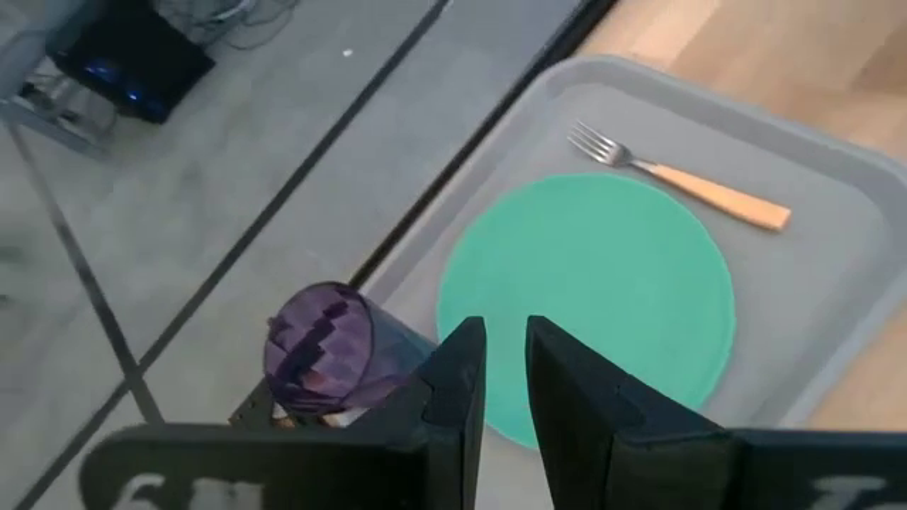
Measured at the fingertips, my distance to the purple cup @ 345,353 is 267 mm.
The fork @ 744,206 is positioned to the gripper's right.
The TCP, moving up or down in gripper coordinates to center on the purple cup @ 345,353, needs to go 133 mm down.
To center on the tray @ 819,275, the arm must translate right.
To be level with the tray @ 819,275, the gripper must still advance 230 mm.
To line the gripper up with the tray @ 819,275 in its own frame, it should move 270 mm right and 76 mm down.
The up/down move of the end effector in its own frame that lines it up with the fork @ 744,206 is 32 mm down.
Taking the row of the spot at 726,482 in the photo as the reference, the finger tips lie above it.
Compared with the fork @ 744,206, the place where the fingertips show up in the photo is lower.
